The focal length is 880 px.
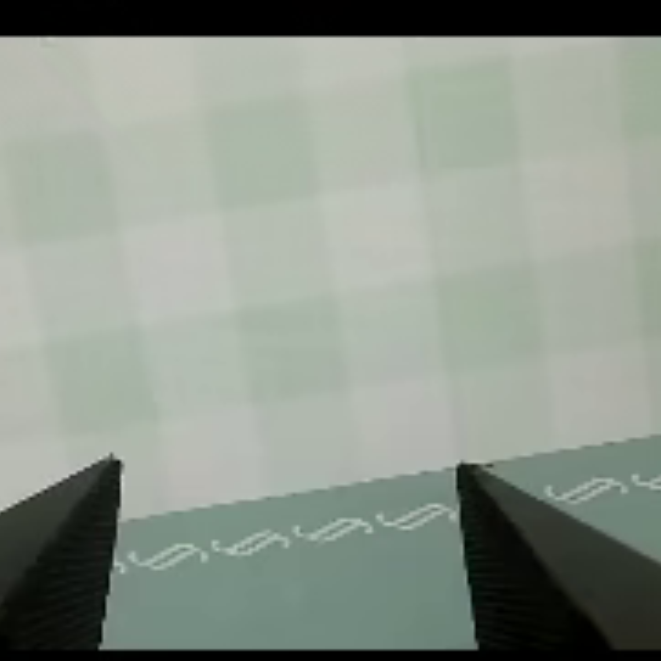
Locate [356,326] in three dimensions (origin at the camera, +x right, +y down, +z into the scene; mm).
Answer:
(10, -1, 345)

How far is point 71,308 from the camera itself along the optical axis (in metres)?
0.34

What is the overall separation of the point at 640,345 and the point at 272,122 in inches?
6.60

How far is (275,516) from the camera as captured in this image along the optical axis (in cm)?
35.6

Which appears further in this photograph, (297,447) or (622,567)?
(297,447)

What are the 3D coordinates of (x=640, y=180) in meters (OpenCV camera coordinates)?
(0.118, -0.057, 0.339)

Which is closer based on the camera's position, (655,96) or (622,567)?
(622,567)

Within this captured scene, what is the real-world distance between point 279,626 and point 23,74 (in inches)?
9.51

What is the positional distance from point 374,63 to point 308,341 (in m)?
0.11

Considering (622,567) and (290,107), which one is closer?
(622,567)

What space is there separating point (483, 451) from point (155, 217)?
160 mm

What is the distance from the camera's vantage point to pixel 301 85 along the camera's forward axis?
13.02 inches

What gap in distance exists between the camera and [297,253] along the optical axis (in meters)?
0.34

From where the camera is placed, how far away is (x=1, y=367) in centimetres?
34.4

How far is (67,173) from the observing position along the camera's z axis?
33.4cm

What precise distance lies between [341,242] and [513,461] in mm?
112

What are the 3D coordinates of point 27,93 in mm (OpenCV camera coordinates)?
(-114, -89, 329)

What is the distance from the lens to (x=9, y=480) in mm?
351

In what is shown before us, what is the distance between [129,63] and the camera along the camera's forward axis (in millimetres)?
328

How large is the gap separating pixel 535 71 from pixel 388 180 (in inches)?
2.63

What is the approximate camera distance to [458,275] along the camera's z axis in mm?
343
